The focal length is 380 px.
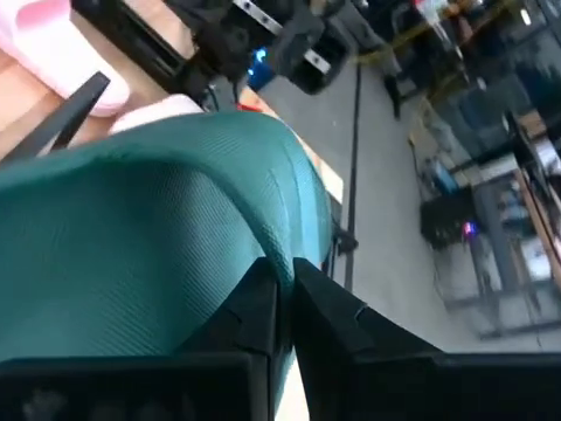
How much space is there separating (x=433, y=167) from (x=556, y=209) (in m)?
1.245

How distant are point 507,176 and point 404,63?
1.709 metres

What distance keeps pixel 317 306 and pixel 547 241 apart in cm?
357.3

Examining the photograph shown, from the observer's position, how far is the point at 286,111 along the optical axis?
2.642 m

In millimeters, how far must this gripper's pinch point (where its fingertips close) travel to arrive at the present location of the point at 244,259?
25

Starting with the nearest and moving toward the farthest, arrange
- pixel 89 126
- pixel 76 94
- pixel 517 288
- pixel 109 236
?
pixel 109 236 → pixel 76 94 → pixel 89 126 → pixel 517 288

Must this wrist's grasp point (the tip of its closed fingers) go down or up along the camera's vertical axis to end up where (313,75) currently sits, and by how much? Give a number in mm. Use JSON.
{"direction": "up", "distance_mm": 148}

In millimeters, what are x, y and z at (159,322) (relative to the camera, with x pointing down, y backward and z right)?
(33, -111, -36)

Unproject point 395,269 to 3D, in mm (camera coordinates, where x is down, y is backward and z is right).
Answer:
(433, -2862, 838)

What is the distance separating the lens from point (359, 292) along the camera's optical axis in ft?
7.853

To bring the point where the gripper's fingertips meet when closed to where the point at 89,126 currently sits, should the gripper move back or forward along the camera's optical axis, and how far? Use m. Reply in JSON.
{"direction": "forward", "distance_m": 0.342}

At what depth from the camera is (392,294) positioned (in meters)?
2.674

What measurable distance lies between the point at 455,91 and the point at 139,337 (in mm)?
5014

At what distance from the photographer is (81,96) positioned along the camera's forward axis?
0.808ft

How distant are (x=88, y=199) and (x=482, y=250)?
3.790m

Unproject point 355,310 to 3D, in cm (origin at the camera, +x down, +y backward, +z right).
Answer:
(2.0, -7.6, 1.5)

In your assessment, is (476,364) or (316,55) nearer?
(476,364)

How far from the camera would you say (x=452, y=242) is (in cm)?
347.8

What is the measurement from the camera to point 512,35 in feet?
13.100

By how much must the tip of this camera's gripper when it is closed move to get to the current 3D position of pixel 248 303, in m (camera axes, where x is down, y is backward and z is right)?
(0.001, 0.034, -0.009)

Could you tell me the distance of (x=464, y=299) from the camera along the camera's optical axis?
3228mm

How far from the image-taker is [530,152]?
3.678 m

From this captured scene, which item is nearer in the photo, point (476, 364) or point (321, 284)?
point (476, 364)

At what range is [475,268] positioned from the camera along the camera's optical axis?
343.8cm

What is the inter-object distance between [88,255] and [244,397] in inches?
3.77

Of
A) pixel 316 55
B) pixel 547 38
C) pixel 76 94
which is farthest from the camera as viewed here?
pixel 547 38

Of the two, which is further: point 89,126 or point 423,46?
point 423,46
